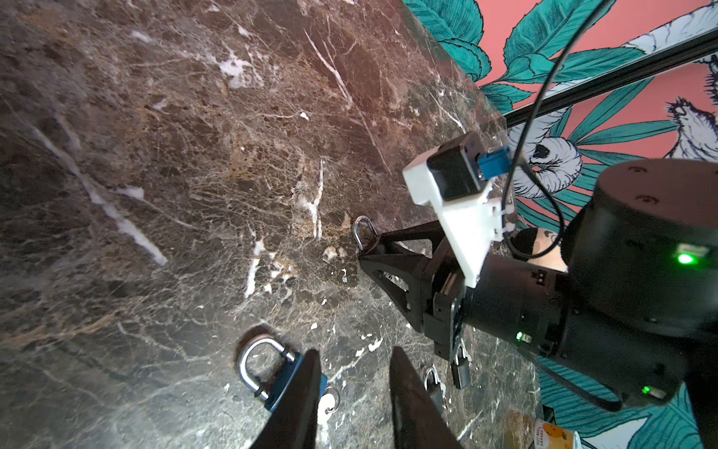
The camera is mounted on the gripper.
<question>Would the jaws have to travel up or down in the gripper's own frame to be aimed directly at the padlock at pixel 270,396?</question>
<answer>down</answer>
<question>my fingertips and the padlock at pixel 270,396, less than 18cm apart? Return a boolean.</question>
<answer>true</answer>
